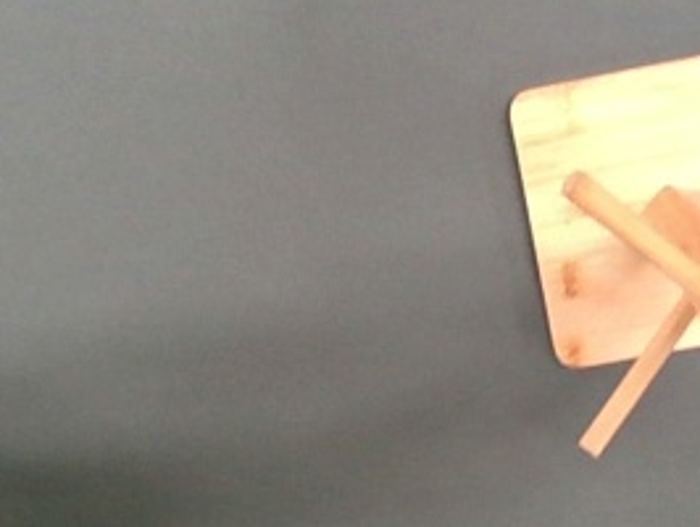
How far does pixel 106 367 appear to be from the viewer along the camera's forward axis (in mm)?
626

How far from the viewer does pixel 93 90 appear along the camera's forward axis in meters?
0.586

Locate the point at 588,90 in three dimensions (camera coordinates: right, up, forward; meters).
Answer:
(0.128, 0.092, 0.537)

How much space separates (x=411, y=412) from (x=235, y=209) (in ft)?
0.518

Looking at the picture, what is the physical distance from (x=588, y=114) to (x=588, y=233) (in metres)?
0.066

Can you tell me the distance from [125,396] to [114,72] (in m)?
0.192

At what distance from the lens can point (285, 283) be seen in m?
0.599

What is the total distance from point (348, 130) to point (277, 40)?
0.203ft

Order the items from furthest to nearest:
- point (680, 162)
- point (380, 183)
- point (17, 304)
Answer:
point (17, 304) → point (380, 183) → point (680, 162)

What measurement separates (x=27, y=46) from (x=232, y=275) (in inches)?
6.69

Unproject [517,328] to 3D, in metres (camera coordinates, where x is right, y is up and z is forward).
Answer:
(0.098, -0.038, 0.586)

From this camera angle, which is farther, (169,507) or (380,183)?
(169,507)

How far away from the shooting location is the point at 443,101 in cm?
56.0

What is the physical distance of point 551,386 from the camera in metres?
0.592

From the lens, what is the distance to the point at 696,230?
47.5 cm

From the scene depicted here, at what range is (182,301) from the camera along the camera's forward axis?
610mm

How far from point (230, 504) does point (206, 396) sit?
7.2 cm

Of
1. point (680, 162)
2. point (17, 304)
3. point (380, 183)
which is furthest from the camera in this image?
point (17, 304)

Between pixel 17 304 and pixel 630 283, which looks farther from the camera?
pixel 17 304

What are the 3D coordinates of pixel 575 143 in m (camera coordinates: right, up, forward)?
(0.123, 0.065, 0.545)

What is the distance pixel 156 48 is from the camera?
575 millimetres

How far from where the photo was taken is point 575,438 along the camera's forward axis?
0.599 m

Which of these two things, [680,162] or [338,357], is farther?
[338,357]
